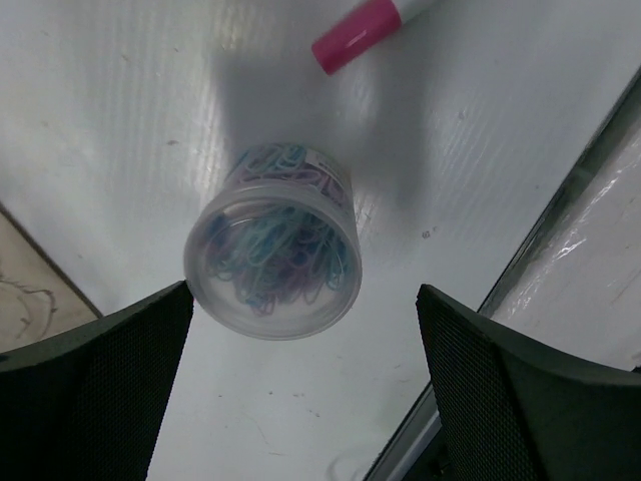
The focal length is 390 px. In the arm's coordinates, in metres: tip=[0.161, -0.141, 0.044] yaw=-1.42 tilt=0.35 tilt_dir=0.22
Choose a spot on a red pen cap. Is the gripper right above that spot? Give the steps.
Red pen cap: pixel (356, 34)
Going straight down, the gripper lands at: (303, 289)
Gap right in the image ≈ 0.017 m
Gap up in the image ≈ 0.084 m
Image right, in the arm's axes = (cos(yaw), sin(yaw)) = (cos(-1.42), sin(-1.42)) = (0.150, -0.989)
Image up, in the arm's axes = (-sin(yaw), cos(yaw)) = (0.989, 0.150)
Move = gap right * image right + gap up * image up = 0.017 * (0.150, -0.989) + 0.084 * (0.989, 0.150) = (0.086, -0.004) m
New position = tip + move = (0.161, -0.141) + (0.086, -0.004) = (0.247, -0.145) m
Distance to move = sqrt(0.086^2 + (-0.004)^2) = 0.086 m
Lined up (within 0.02 m)? 0.086 >= 0.02, so no
